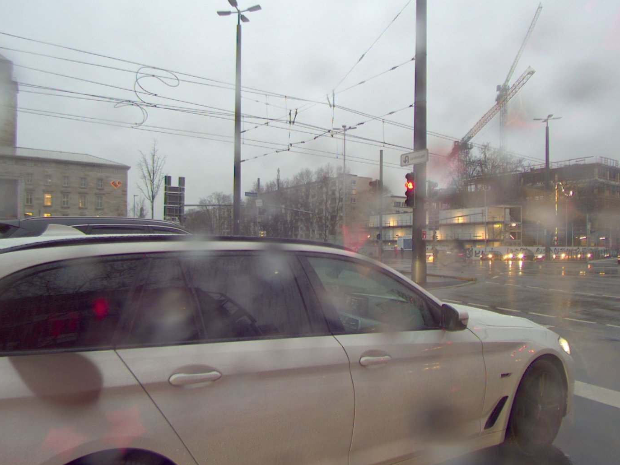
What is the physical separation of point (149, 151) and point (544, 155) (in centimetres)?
4246

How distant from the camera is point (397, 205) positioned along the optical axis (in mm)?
15512

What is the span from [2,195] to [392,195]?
152ft

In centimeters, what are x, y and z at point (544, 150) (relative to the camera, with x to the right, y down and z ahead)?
(2459, -825, 4837)

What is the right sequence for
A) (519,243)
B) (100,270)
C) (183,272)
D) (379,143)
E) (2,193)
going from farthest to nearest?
1. (519,243)
2. (2,193)
3. (379,143)
4. (183,272)
5. (100,270)

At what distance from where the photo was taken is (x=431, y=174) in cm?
1481

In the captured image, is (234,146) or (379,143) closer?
(379,143)

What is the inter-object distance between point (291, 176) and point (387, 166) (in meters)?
8.77

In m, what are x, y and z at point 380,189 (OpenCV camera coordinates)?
(2.56, -1.50, 16.47)

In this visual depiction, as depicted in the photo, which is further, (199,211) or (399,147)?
(399,147)

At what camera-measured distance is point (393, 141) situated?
49.8 feet

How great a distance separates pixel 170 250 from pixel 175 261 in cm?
7

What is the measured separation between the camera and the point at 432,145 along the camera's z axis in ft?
48.1

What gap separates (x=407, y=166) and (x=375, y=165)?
1.05m

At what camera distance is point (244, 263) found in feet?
7.45

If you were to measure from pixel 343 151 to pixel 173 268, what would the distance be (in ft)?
44.8

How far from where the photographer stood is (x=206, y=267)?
2.17 metres

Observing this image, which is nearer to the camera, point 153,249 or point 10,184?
point 153,249

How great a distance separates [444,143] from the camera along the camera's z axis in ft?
48.0

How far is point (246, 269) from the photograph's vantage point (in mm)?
2286

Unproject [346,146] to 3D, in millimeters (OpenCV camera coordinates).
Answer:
(1233, -2826, 15318)

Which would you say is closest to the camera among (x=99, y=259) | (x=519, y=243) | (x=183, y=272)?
(x=99, y=259)

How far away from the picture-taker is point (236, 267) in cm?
225
